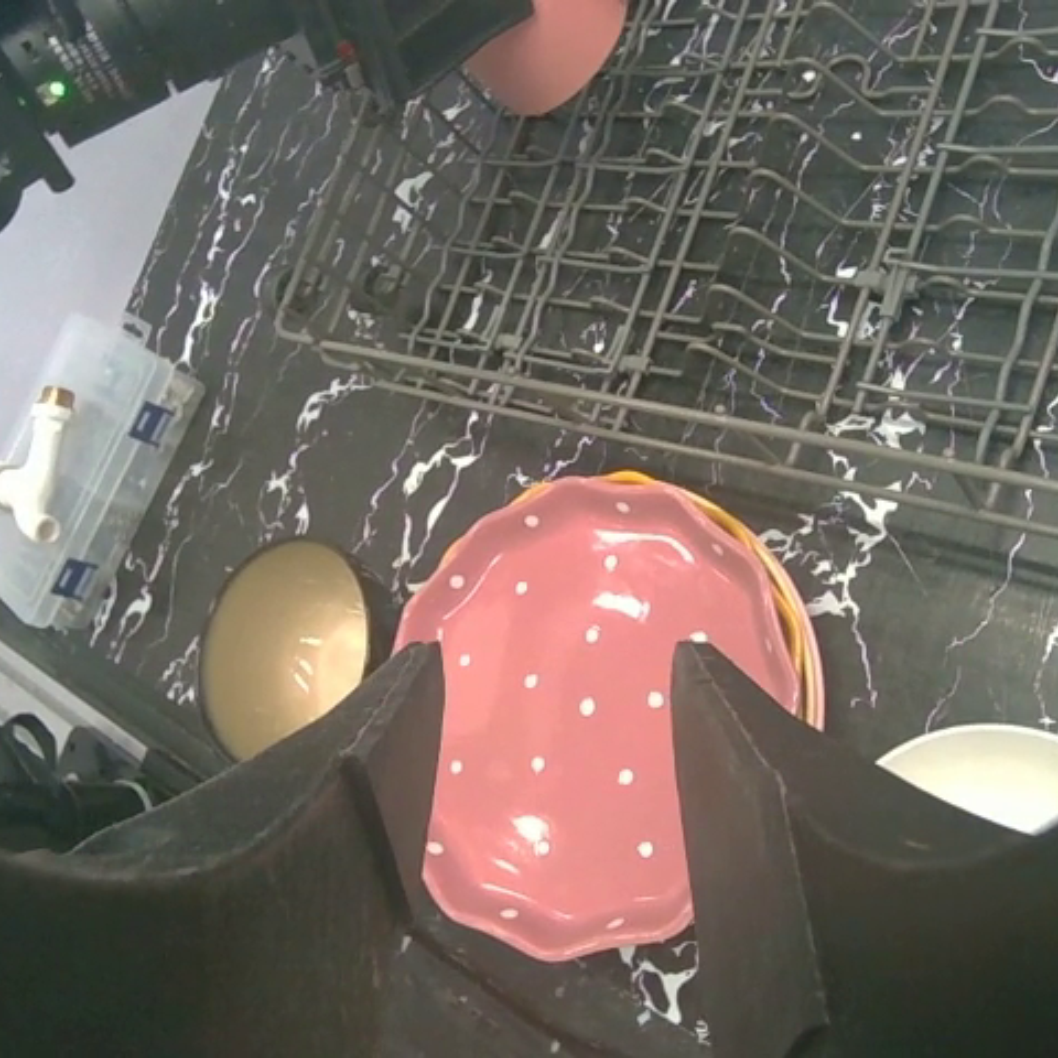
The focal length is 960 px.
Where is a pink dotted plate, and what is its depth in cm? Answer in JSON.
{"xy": [596, 574], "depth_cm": 42.1}
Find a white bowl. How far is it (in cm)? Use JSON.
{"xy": [1010, 772], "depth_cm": 30.7}
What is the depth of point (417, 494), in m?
0.55
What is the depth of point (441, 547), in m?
0.53
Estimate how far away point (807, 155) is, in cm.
47.4
